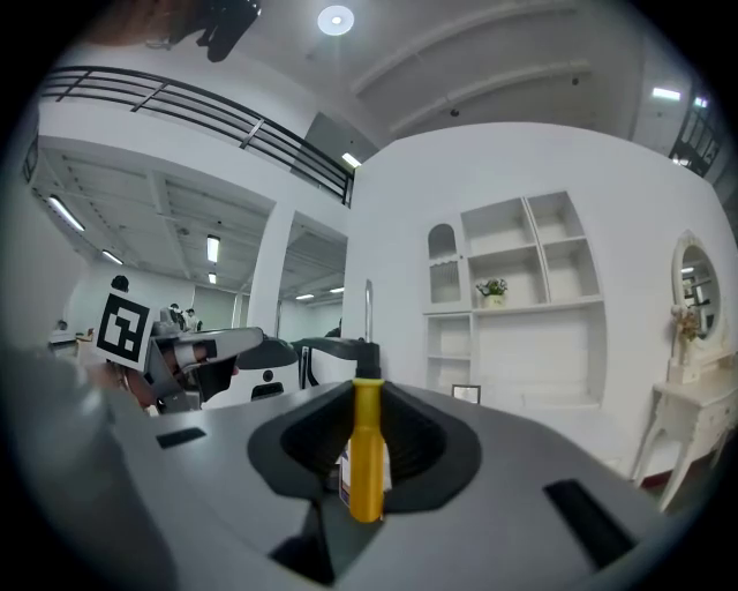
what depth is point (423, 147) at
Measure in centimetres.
163.9cm
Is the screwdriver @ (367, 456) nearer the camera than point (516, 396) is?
yes
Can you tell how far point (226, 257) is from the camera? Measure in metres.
3.142m
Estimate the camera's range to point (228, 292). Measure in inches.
200.9in
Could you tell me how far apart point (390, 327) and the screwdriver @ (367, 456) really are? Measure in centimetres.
143.6cm
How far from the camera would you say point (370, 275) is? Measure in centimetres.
179.5cm
